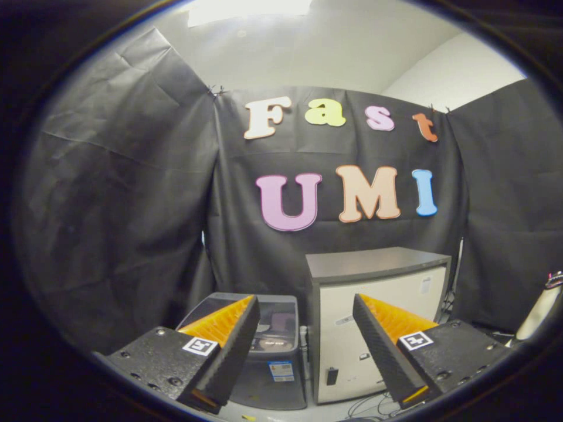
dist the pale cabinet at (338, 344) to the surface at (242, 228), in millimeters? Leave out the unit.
596
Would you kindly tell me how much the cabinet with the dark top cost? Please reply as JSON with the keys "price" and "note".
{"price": null, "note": "The photo can't show what the cabinet cost."}
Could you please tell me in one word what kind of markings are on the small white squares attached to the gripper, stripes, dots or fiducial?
Fiducial
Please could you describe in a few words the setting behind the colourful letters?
An indoor space with black fabric hung up
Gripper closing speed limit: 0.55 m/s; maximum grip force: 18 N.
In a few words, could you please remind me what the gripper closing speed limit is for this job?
0.55 m/s
